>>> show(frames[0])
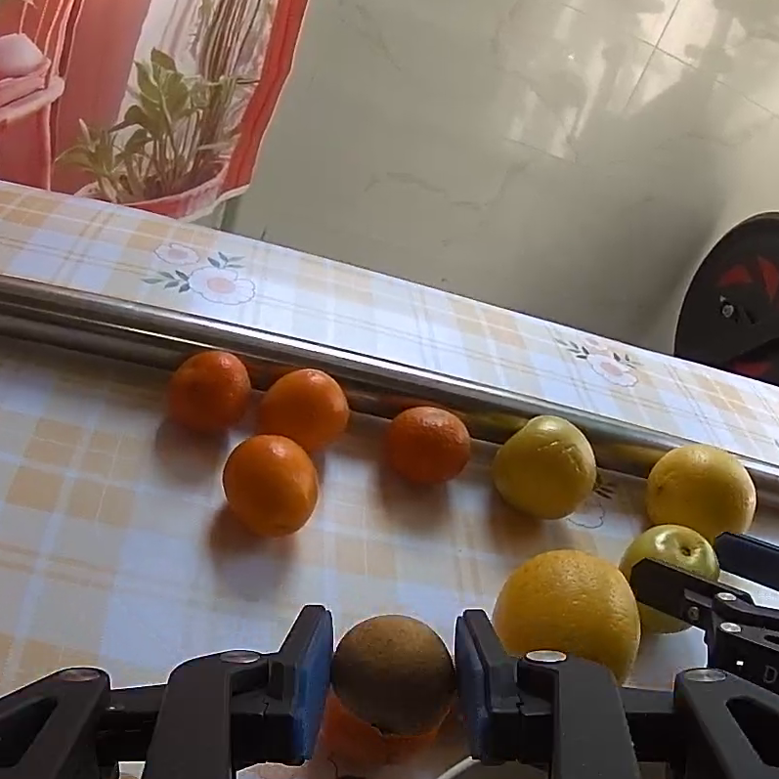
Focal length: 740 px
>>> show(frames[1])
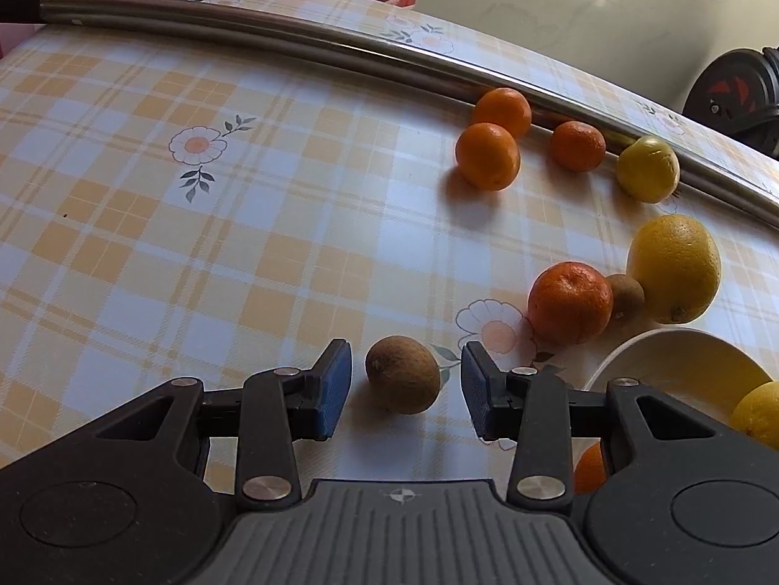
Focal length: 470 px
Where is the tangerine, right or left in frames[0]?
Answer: left
